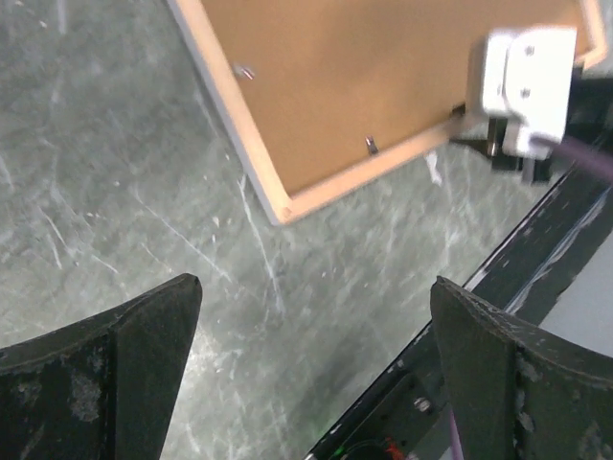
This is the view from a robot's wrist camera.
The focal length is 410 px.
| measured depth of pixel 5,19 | 258 mm |
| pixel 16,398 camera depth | 64 mm |
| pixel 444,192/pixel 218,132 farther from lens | pixel 444,192 |
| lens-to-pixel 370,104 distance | 354 mm |
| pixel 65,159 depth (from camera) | 276 mm |
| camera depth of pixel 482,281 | 433 mm |
